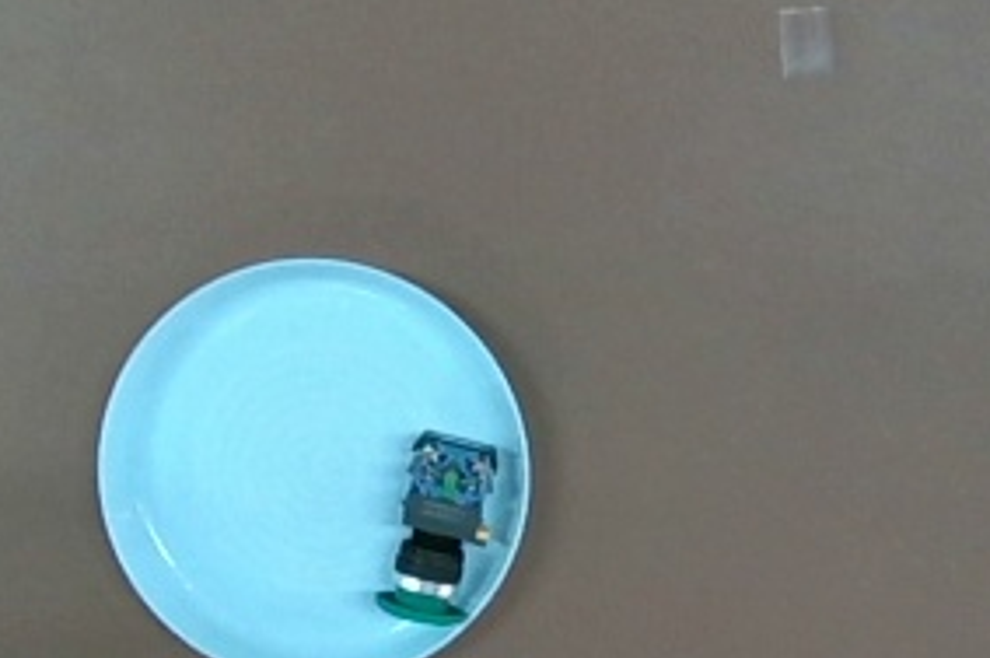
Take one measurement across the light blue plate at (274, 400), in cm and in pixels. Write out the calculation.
True size ~ 18.3 cm
Opposite edges: (167, 622), (463, 325)
Size in pixels = sqrt((463 - 167)**2 + (622 - 325)**2) = 419 px
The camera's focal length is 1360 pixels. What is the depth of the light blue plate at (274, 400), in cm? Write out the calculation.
Distance from the camera = focal length * true size / size in pixels = 1360 * 18.3 / 419 = 59.4 cm
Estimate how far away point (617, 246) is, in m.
0.58
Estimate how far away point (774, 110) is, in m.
0.58
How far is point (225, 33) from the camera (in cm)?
57.6
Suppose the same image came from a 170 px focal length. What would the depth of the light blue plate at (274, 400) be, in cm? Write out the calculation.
Distance from the camera = focal length * true size / size in pixels = 170 * 18.3 / 419 = 7.4 cm
